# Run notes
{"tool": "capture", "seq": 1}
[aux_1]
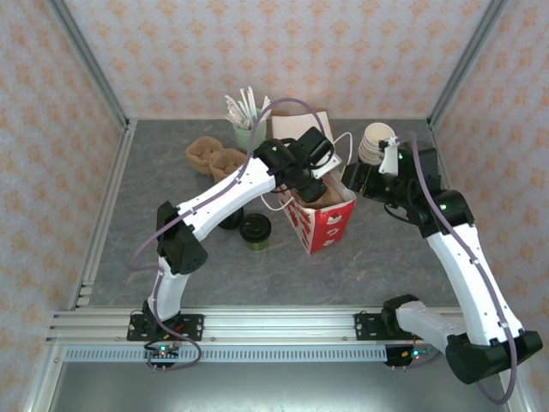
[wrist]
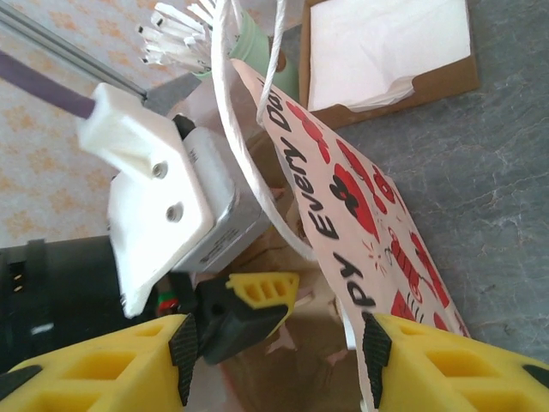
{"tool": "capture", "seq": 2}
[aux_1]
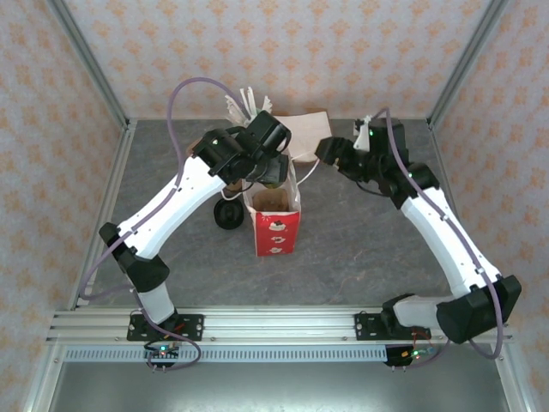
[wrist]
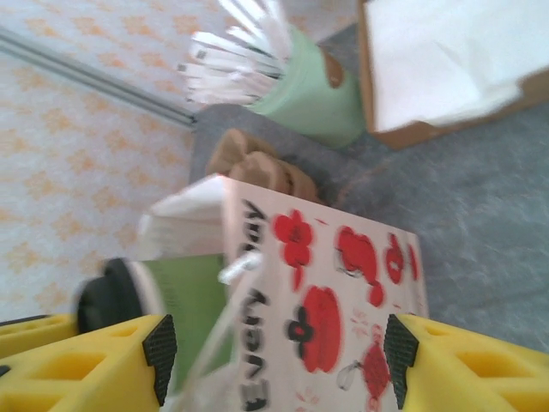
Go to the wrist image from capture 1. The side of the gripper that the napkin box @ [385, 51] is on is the right.
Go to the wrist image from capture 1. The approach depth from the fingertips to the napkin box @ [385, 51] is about 0.383 metres.
